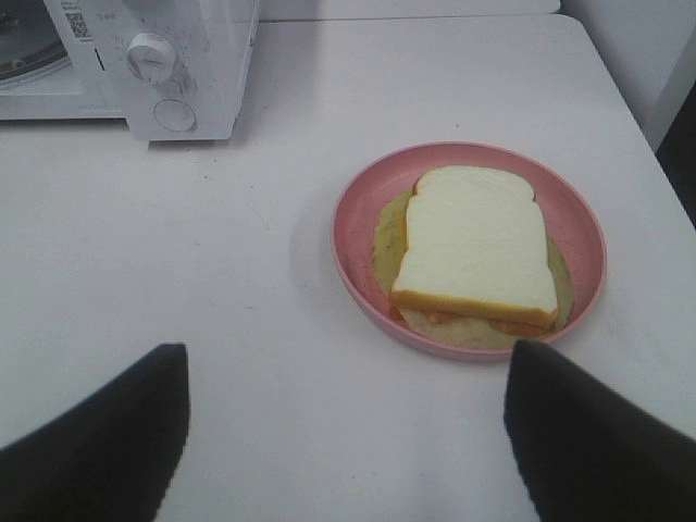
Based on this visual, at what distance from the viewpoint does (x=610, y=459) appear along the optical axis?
0.081 metres

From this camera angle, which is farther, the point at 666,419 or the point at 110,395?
the point at 666,419

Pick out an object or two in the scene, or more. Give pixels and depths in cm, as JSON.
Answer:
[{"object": "sandwich", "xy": [475, 245], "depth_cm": 38.4}, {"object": "round pink plate", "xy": [361, 228], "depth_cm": 44.7}]

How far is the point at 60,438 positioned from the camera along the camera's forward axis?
7.8cm

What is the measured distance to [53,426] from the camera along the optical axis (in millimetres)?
82

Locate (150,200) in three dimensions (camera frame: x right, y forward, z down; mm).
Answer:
(-178, 494, -35)

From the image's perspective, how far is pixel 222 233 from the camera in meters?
0.465

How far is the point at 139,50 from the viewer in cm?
43.2

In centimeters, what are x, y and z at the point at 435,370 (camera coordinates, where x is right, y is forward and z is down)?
(6.0, 37.5, 9.0)

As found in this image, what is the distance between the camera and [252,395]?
0.367 metres

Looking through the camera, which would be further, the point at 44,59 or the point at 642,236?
the point at 44,59

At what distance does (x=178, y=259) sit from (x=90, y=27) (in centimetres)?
19.5

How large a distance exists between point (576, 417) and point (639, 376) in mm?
327

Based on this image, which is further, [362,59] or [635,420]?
[362,59]

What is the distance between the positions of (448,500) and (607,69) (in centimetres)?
55.5

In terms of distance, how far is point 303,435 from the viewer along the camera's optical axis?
13.67 inches

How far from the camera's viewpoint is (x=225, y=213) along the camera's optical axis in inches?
18.91

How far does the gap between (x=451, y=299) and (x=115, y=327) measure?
0.247 meters
